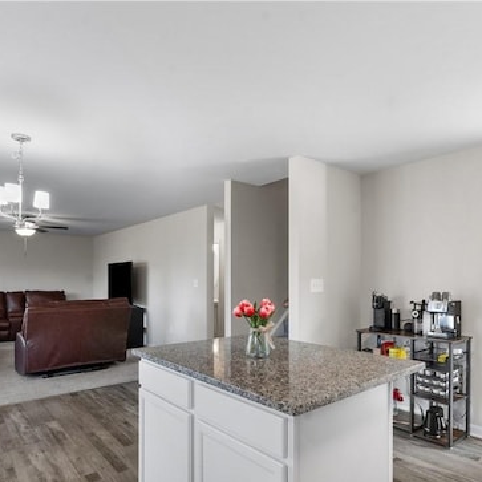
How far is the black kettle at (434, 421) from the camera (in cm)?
301.6
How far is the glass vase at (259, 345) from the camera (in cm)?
192.9
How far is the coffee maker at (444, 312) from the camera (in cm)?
306.2
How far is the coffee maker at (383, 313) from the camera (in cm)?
346.3
